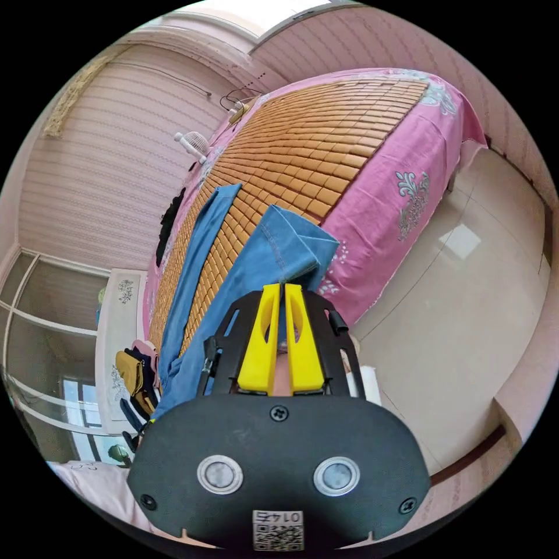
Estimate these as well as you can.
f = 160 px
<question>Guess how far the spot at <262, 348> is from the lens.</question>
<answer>around 7.3 cm</answer>
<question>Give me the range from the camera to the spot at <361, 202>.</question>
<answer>around 18.7 cm</answer>
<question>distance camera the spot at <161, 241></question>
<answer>around 111.7 cm</answer>
